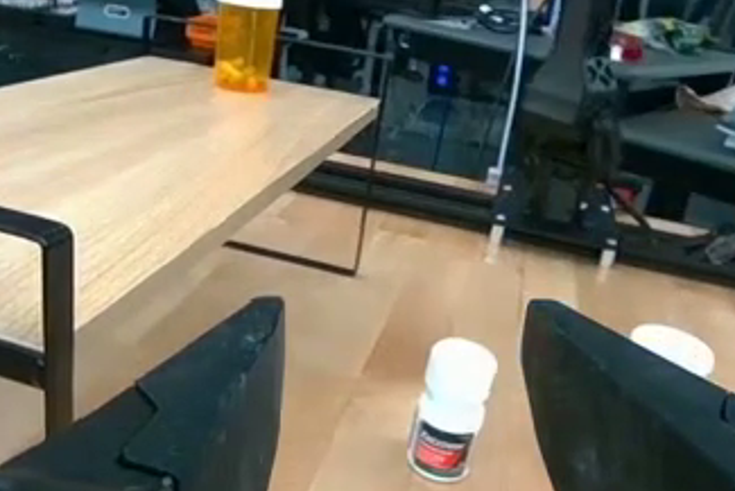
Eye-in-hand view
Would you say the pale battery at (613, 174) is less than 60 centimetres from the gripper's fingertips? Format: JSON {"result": null}
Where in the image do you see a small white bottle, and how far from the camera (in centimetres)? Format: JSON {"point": [453, 410], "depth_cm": 36.6}
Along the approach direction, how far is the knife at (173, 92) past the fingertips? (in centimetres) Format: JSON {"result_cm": null}
